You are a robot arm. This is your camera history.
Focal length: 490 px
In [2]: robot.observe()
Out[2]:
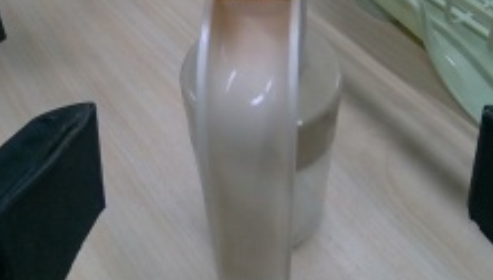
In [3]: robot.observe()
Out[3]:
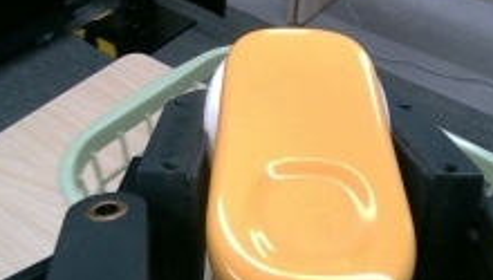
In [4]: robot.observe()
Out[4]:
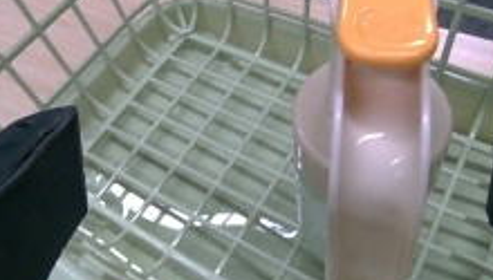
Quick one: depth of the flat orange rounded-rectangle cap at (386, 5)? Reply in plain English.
I'd estimate 0.126 metres.
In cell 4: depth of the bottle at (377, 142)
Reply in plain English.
Estimated at 0.132 metres.
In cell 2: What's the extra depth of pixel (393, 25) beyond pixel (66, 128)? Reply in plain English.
by 0.251 metres
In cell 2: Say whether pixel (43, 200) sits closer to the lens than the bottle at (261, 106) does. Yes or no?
yes
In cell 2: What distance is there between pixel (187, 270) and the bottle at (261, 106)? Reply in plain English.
I'd say 0.151 metres.
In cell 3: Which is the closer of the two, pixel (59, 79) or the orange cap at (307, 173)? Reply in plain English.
The orange cap at (307, 173) is closer to the camera.
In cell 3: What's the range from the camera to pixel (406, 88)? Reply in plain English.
Roughly 1.614 metres from the viewpoint.
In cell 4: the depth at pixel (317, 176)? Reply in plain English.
Close to 0.181 metres.
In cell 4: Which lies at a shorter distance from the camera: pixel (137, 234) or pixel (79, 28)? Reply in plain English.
That's pixel (137, 234).
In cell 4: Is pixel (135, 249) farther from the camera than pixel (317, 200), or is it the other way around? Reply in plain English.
The farther one is pixel (135, 249).
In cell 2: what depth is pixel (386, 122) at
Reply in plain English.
Roughly 0.292 metres from the viewpoint.
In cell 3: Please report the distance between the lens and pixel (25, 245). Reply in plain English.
The camera is 0.457 metres from pixel (25, 245).
